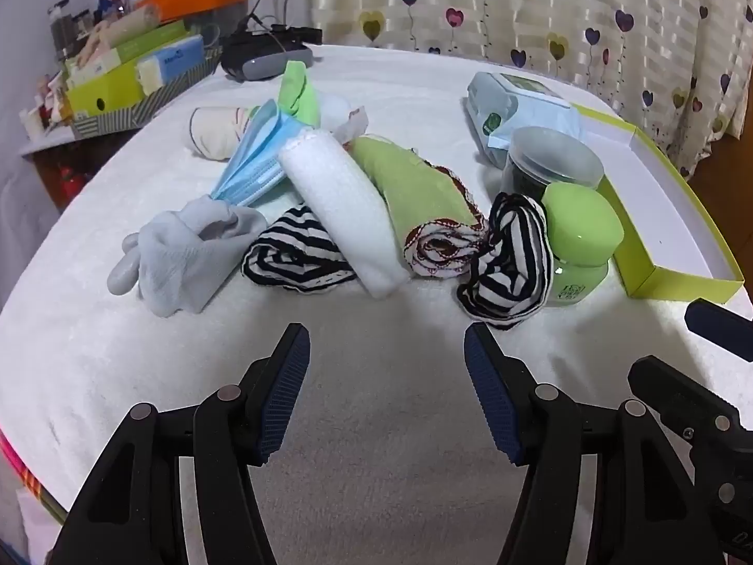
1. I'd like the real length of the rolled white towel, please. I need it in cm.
Approximately 10 centimeters
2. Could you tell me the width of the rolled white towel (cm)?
Approximately 4 centimeters
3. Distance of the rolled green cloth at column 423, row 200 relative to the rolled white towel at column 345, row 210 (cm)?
Approximately 4 centimeters
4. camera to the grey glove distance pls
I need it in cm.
Approximately 14 centimeters
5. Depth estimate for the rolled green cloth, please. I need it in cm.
Approximately 16 centimeters
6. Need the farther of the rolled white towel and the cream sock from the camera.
The cream sock
